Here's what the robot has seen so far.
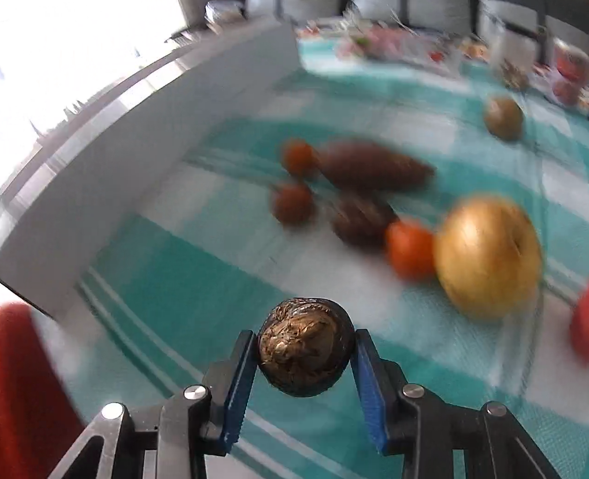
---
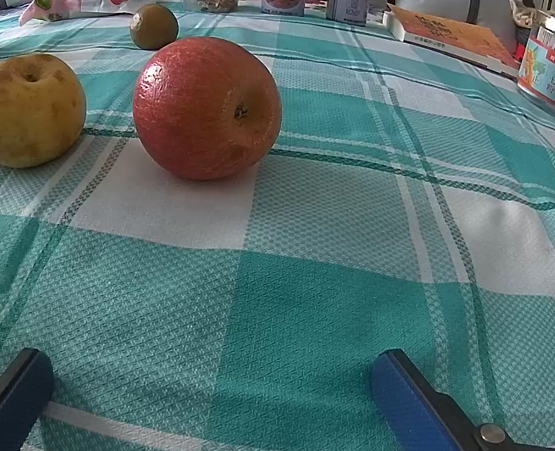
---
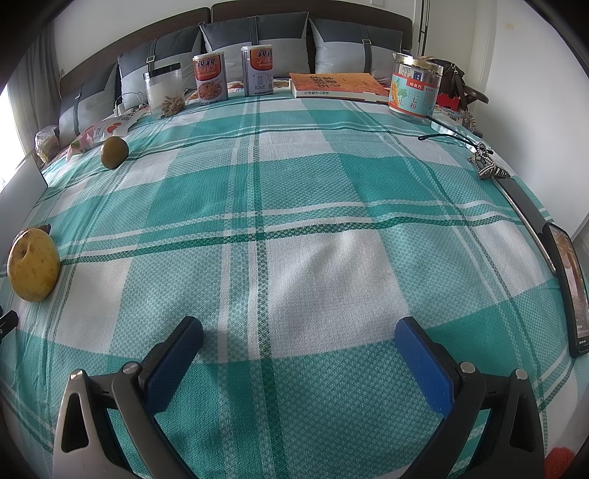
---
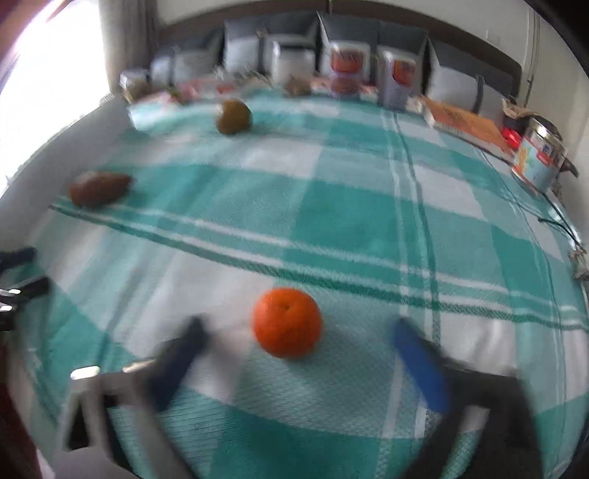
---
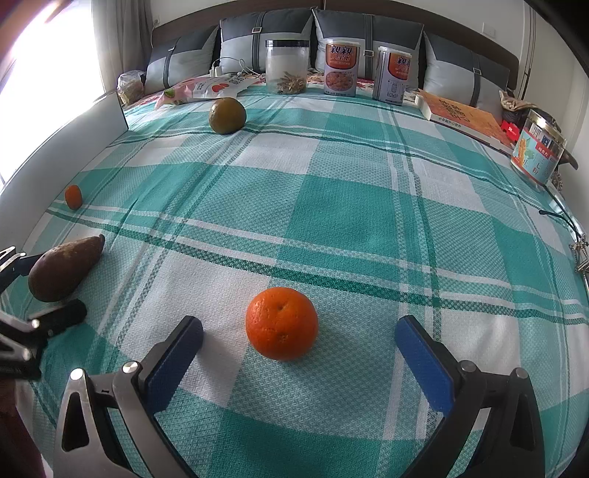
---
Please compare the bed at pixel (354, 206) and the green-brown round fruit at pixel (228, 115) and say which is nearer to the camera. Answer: the bed
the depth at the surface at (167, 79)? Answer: 36.9 inches
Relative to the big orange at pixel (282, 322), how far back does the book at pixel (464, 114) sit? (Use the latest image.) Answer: 8.5 inches
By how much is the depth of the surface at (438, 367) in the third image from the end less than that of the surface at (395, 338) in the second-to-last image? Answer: 1.7 inches
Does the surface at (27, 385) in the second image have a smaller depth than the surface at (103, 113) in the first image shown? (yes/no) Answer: yes
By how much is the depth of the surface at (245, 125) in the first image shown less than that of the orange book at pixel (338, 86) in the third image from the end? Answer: 2.0 inches
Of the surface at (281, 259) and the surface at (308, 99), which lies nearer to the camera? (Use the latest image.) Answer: the surface at (281, 259)
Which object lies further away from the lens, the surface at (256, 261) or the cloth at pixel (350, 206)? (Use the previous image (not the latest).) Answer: the cloth at pixel (350, 206)
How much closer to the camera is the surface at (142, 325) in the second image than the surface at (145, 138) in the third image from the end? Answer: 6.8 inches
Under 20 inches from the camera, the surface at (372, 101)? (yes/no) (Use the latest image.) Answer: yes
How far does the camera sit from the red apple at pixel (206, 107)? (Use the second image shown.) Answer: 5.5 inches
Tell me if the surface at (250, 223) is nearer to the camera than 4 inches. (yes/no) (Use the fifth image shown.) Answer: no
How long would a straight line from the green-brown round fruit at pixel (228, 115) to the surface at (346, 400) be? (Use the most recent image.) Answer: 11.4 inches
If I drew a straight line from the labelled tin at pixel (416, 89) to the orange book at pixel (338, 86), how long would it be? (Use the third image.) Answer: 6.5 inches
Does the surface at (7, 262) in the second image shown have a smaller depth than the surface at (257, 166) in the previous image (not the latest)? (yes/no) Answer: yes
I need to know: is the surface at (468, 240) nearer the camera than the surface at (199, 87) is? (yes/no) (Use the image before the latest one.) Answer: yes
